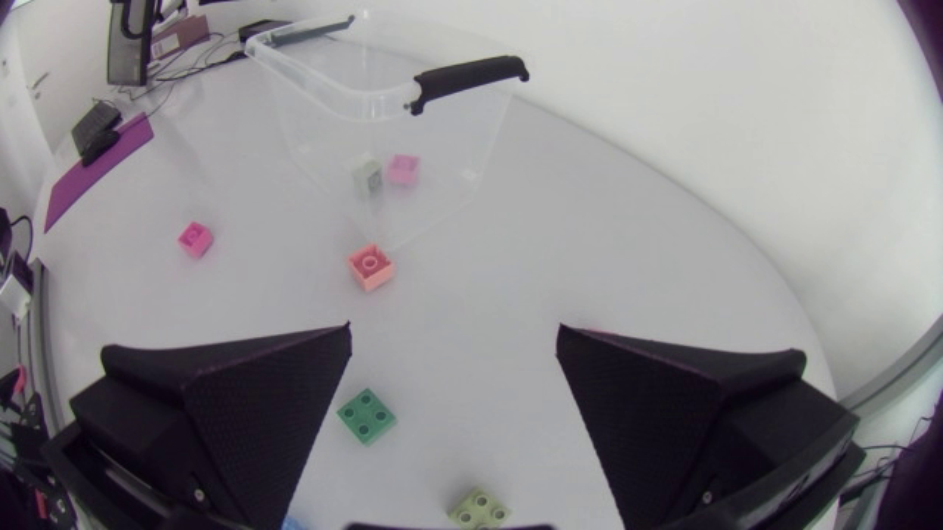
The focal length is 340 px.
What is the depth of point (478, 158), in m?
0.328
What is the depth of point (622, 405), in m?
0.064
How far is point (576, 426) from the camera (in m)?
0.234
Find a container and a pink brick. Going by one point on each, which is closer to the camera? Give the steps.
Container: pixel (420, 100), depth ≈ 18.7 cm
Pink brick: pixel (369, 262), depth ≈ 29.7 cm
Comparison: 18.7 < 29.7
Answer: container
